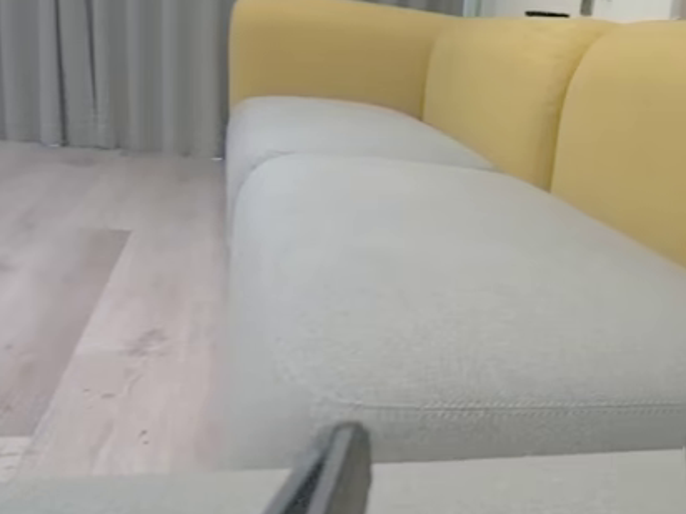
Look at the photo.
Estimate how far from the lens the surface at (x=252, y=237) is. Answer in a sentence.
The depth is 110 cm.
What depth would a depth sensor at the camera report for the surface at (x=468, y=413)? Answer in a sentence.
The surface at (x=468, y=413) sits about 58 cm away.
Pick the nearer of the surface at (x=160, y=79) and the surface at (x=472, y=127). Answer in a sentence.
The surface at (x=472, y=127) is closer to the camera.
The surface at (x=490, y=29) is further than the surface at (x=568, y=49) by how much? Answer in a sentence.
It's 52 cm deeper.
Could you estimate how far the surface at (x=445, y=103) is from the camera? Answer in a sentence.
The surface at (x=445, y=103) sits about 248 cm away.
Between the surface at (x=160, y=79) and the surface at (x=472, y=127), what's the distance? Tell me briefly.
roughly 176 cm
